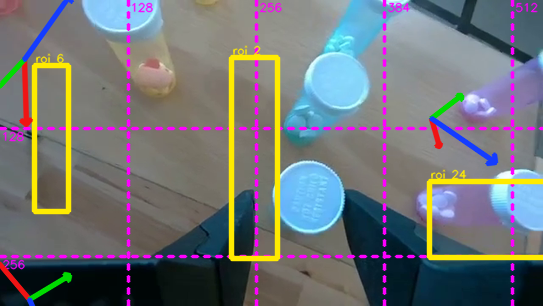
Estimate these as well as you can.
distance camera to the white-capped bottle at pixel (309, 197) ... 10 centimetres
